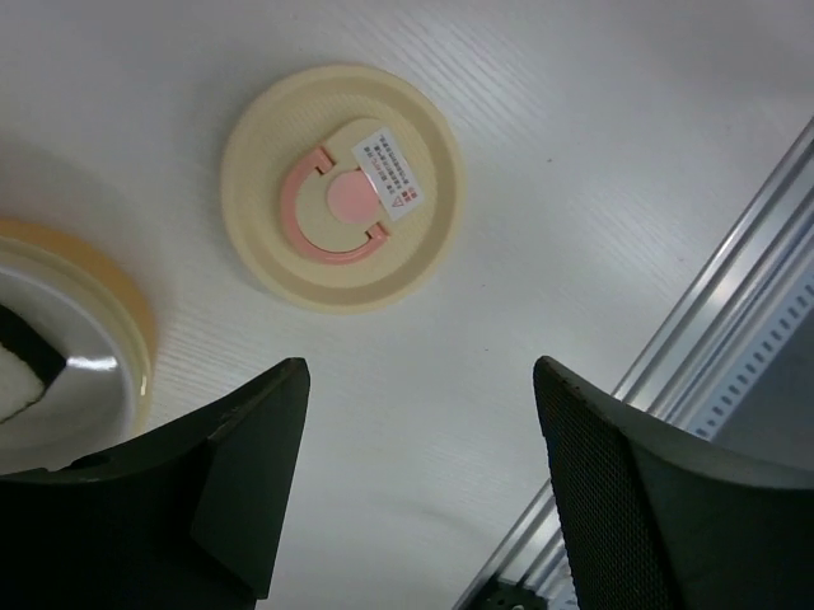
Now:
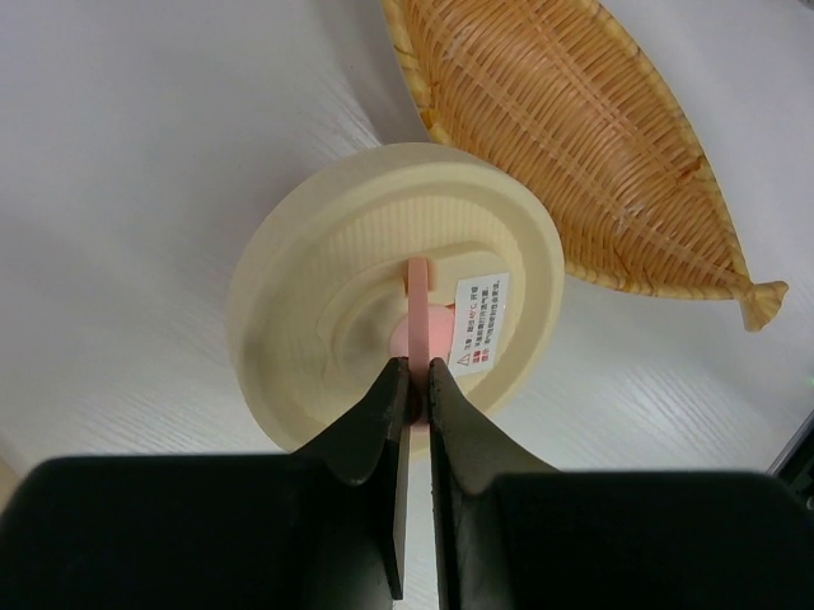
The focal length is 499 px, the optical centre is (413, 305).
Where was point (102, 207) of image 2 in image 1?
out of view
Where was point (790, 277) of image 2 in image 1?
out of view
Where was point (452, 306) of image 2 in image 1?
moved
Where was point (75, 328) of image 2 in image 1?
out of view
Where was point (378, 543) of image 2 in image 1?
on the gripper
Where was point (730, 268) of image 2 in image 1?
out of view
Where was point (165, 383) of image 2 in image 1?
out of view
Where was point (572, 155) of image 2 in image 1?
out of view
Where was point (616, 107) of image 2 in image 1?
out of view
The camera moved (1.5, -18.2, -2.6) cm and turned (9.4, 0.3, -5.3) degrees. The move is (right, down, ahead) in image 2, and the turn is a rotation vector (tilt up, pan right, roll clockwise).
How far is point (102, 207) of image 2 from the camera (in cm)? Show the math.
Same point in image 1: out of view, so can't triangulate
Depth by eye ≈ 20.1 cm
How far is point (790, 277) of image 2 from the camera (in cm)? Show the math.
Same point in image 1: out of view, so can't triangulate
Depth by eye ≈ 34.0 cm
